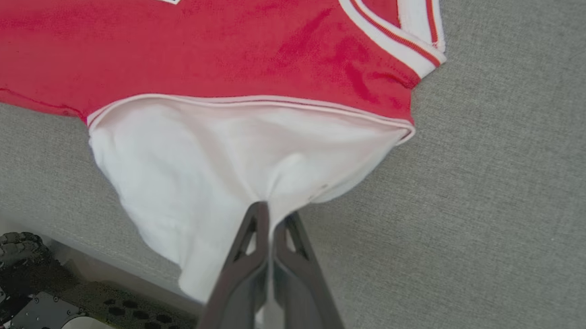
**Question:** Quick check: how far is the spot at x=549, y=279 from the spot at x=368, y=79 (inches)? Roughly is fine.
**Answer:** 6

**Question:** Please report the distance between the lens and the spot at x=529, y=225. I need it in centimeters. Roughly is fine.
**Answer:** 20

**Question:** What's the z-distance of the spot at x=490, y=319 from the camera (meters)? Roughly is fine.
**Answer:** 0.20

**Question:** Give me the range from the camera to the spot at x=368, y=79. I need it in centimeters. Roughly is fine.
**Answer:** 20

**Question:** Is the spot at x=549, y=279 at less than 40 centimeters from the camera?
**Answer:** Yes

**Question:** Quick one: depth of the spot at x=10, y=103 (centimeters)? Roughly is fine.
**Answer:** 22

